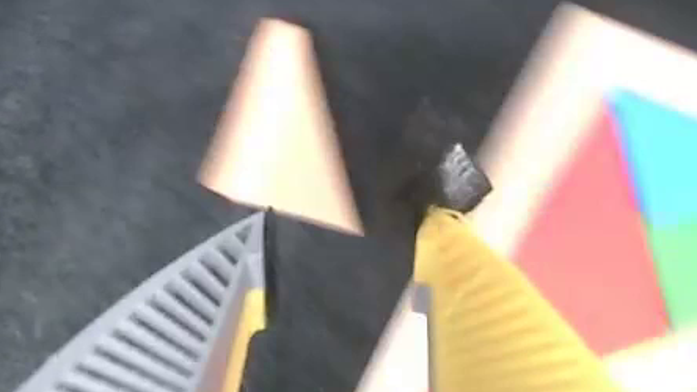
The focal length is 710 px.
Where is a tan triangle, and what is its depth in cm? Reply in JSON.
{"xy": [275, 159], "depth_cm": 14.9}
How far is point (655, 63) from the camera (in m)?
0.139
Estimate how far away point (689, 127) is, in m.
0.145
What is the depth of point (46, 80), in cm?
14.2
